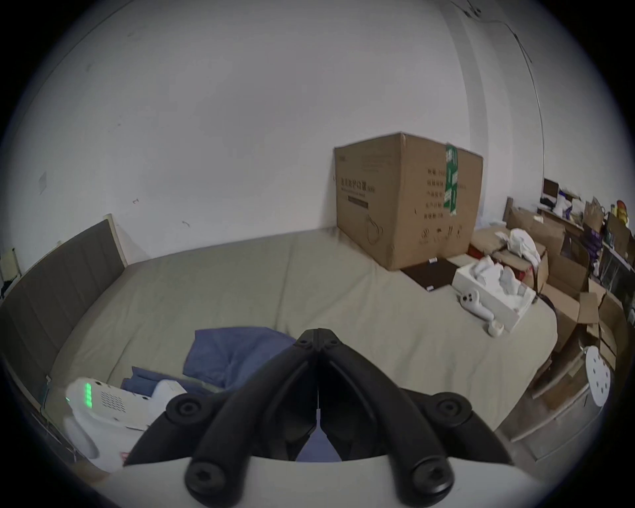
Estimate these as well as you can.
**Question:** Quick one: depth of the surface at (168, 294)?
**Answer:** I'd estimate 0.575 m.

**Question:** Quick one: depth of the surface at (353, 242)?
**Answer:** I'd estimate 0.941 m.

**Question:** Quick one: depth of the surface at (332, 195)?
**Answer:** I'd estimate 1.124 m.

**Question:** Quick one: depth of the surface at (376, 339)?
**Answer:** I'd estimate 0.397 m.

